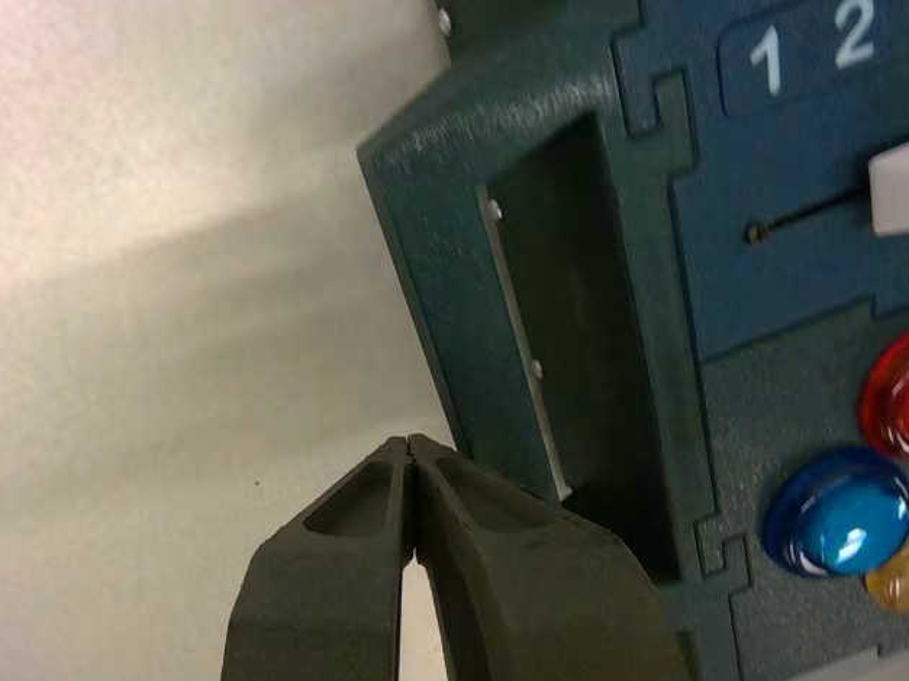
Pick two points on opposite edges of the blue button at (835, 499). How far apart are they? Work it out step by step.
True size ≈ 2.8 cm
Endpoints: (833, 452), (839, 573)
Size in pixels = √((839 − 833)² + (573 − 452)²) = 121 px
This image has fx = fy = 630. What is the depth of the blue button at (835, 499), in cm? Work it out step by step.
Distance = focal length × true size / size in pixels = 630 × 2.8 / 121 = 14.6 cm
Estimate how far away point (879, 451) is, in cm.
14.2
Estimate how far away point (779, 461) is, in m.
0.141
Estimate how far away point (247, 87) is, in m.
0.177
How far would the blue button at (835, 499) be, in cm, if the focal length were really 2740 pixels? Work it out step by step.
Distance = focal length × true size / size in pixels = 2740 × 2.8 / 121 = 63.4 cm
